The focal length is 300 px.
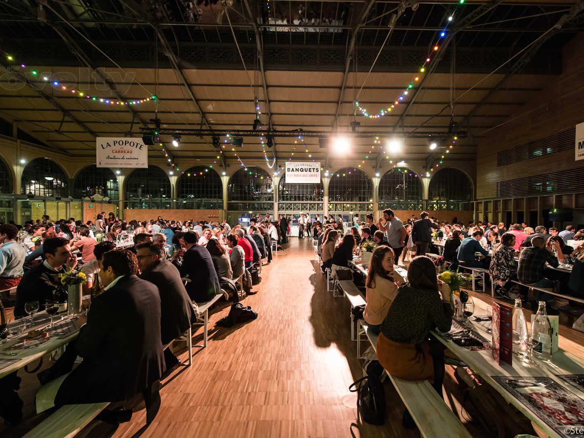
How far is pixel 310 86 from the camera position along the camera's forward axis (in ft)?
38.1

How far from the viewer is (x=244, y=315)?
170 inches

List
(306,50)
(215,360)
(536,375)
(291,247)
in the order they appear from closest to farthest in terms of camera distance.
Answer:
1. (536,375)
2. (215,360)
3. (306,50)
4. (291,247)

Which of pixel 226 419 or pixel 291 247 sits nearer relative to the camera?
pixel 226 419

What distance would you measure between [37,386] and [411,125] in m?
15.2

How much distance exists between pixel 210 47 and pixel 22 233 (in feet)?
26.4

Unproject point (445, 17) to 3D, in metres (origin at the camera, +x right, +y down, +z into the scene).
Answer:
(4.43, -5.80, 8.39)

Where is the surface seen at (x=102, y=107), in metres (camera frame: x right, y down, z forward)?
(-8.33, -4.91, 13.41)

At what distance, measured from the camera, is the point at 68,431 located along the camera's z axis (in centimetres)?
157

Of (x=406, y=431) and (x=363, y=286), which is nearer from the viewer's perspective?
(x=406, y=431)

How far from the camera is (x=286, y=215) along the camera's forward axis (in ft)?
63.3

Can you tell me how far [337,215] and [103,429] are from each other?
17.9m

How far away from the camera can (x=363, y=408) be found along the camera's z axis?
2.23m

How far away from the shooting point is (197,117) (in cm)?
1378

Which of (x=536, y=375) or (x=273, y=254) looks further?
(x=273, y=254)

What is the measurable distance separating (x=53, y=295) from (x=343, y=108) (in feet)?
40.6

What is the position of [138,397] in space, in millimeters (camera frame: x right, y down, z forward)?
(-1016, 1184, 2005)

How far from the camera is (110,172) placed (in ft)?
62.6

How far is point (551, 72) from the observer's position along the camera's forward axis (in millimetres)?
10331

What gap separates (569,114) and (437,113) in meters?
4.50

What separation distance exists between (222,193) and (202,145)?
3.45 metres

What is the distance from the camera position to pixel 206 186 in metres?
19.5

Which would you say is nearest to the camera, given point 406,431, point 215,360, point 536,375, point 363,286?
point 536,375
